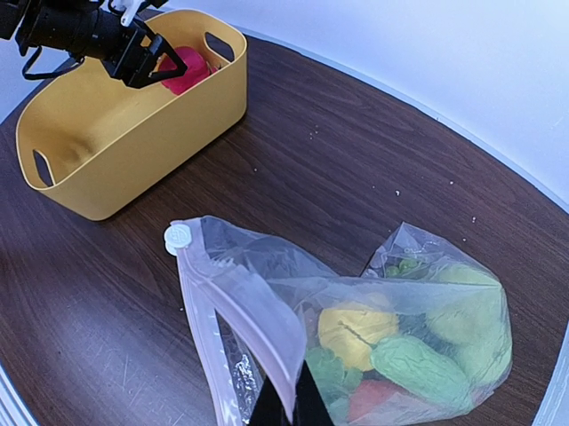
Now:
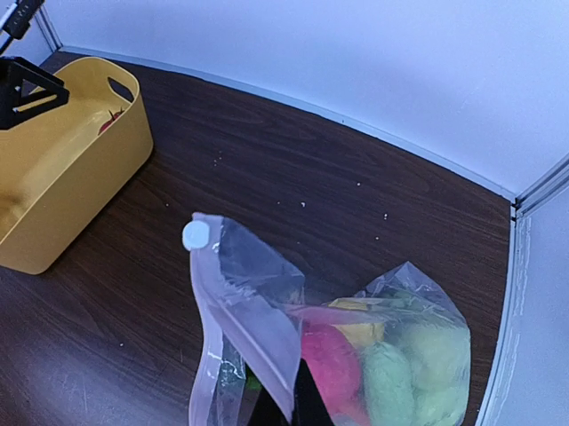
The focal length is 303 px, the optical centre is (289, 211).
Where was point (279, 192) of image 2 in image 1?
[375, 176]
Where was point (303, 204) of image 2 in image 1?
[397, 193]
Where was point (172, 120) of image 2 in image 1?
[267, 87]
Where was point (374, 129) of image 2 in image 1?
[468, 131]
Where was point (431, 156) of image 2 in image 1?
[518, 169]
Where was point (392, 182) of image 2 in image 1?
[482, 187]
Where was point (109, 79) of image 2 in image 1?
[207, 34]
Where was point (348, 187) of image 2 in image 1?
[442, 184]
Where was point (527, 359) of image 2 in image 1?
out of view
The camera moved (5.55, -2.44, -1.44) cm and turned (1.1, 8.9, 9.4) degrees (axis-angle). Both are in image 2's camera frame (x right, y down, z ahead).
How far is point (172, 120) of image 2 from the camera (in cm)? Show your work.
Match in image 1: (267, 87)
Lens distortion: too large to triangulate
Depth ~ 45.0 cm
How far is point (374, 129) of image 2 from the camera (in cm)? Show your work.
Match in image 1: (468, 131)
Lens distortion: too large to triangulate
Depth ~ 46.8 cm
